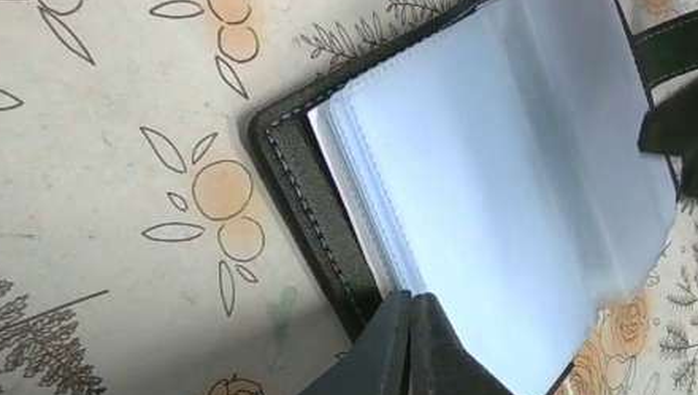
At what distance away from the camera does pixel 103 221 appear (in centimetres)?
11.6

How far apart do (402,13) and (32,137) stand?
9.0cm

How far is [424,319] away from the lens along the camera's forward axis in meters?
0.123

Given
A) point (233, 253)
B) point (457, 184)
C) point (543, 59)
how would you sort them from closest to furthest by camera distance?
point (233, 253) → point (457, 184) → point (543, 59)

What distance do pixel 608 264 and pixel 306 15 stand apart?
0.117 m

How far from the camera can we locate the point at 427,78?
0.158 meters

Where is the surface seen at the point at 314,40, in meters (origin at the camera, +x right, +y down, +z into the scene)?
(-0.007, -0.033, 0.148)

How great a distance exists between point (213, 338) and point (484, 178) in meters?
0.077

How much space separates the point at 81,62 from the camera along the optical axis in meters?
0.117

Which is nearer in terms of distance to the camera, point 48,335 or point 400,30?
point 48,335

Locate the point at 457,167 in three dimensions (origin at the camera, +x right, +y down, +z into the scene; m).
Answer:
(0.026, -0.007, 0.161)

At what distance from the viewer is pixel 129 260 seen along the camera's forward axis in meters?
0.118

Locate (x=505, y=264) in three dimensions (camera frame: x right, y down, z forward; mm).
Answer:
(40, 17, 169)

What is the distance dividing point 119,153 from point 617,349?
0.171 meters

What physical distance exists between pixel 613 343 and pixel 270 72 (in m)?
0.147

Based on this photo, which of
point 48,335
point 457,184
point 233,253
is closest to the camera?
point 48,335

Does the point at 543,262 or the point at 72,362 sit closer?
the point at 72,362

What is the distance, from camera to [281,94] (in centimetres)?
14.1

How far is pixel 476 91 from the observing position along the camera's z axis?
169mm

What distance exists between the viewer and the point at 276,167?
0.134 meters

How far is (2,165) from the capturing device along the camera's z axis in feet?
0.353

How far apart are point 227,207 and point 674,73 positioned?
0.177 m
